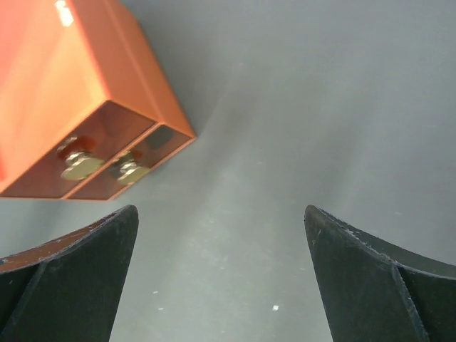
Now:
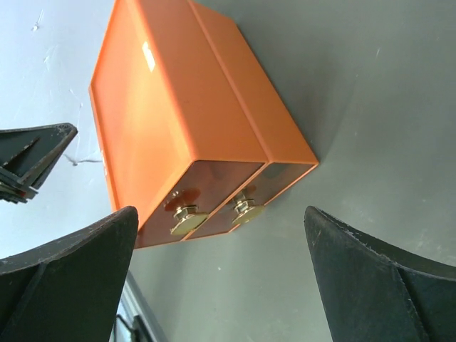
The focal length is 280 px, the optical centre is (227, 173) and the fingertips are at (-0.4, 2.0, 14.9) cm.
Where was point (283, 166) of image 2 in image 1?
[168, 134]
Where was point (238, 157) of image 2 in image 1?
[138, 109]
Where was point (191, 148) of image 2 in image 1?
[104, 89]
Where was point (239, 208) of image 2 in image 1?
[125, 169]
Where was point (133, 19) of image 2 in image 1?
out of view
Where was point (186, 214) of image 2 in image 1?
[83, 157]
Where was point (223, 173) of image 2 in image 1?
[116, 132]
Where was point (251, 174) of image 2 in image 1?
[144, 131]
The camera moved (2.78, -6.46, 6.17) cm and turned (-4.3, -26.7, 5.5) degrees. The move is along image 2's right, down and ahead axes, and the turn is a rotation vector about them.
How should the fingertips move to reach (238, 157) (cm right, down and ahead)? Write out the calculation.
Match in image 1: (138, 109)
Lens distortion: small
Corrected for the turn = (138, 109) rotated by (4.3, 26.7, -5.5) degrees = (265, 92)
Disparity in y = 92 − 157 = -65 px
Pixels from centre = 92 − 173 = -81 px
Depth = (focal length × move down − pixels from centre × move ahead) ÷ disparity = (280 × (-6.46) − (-81) × 6.17) ÷ (-65) = (-1808.8 − (-499.77)) ÷ (-65) = -1309.03 ÷ (-65) = 20.1 cm
Right of the camera = (x − centre x) × depth ÷ focal length = (238 − 227) × 20.1 ÷ 280 = 0.8 cm
Down from the camera = (y − centre y) × depth ÷ focal length = (157 − 173) × 20.1 ÷ 280 = -1.1 cm
Offset = (right, down, depth) − fingertips = (0.8, -1.1, 20.1) − (-0.4, 2.0, 14.9) = (1.2, -3.1, 5.2) cm
Between the fingers? no
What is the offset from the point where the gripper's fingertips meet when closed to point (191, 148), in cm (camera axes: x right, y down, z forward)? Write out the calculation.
Match in image 1: (104, 89)
Lens distortion: small
Corrected for the turn = (104, 89) rotated by (4.3, 26.7, -5.5) degrees = (233, 79)
Disparity in y = 79 − 148 = -69 px
Pixels from centre = 79 − 173 = -94 px
Depth = (focal length × move down − pixels from centre × move ahead) ÷ disparity = (280 × (-6.46) − (-94) × 6.17) ÷ (-69) = (-1808.8 − (-579.98)) ÷ (-69) = -1228.82 ÷ (-69) = 17.8 cm
Right of the camera = (x − centre x) × depth ÷ focal length = (191 − 227) × 17.8 ÷ 280 = -2.3 cm
Down from the camera = (y − centre y) × depth ÷ focal length = (148 − 173) × 17.8 ÷ 280 = -1.6 cm
Offset = (right, down, depth) − fingertips = (-2.3, -1.6, 17.8) − (-0.4, 2.0, 14.9) = (-1.9, -3.6, 2.9) cm
Between the fingers? no
